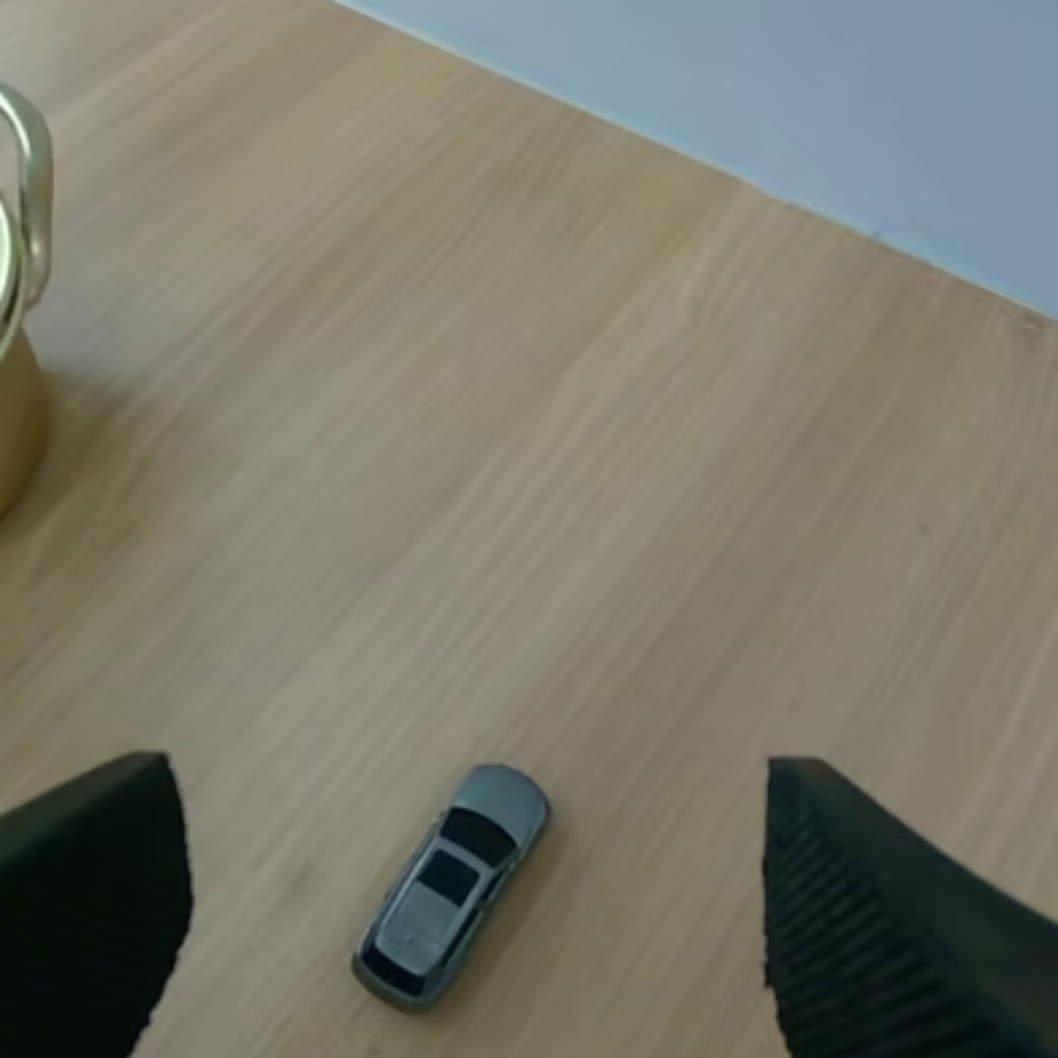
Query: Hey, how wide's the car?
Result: ~24 mm.
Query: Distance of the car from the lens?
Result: ~262 mm.
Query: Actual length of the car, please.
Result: ~66 mm.
